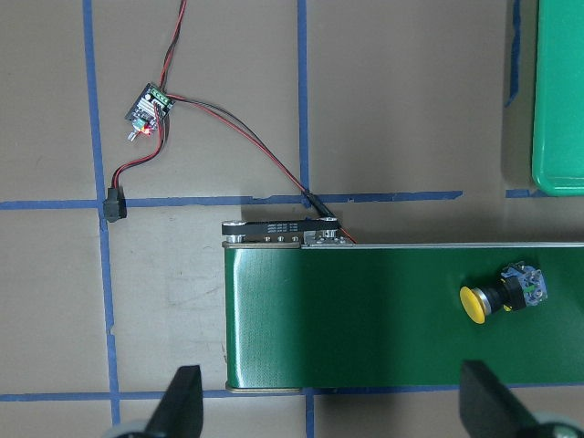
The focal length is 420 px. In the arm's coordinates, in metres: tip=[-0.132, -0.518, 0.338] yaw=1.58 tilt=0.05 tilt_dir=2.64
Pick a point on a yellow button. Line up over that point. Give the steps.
Yellow button: at (471, 301)
Where the gripper would land: (302, 258)
Offset right in the image ≈ 0.170 m
Offset up in the image ≈ -0.047 m
Image right, in the arm's axes = (cos(yaw), sin(yaw)) = (cos(1.58), sin(1.58)) = (-0.009, 1.000)
Image up, in the arm's axes = (-sin(yaw), cos(yaw)) = (-1.000, -0.009)
Move = offset right * image right + offset up * image up = 0.170 * (-0.009, 1.000) + (-0.047) * (-1.000, -0.009) = (0.045, 0.170) m
Target = tip + move = (-0.132, -0.518) + (0.045, 0.170) = (-0.087, -0.348) m
Distance to move = sqrt(0.045^2 + 0.170^2) = 0.176 m
Lined up already (within 0.02 m)? 0.176 >= 0.02, so no
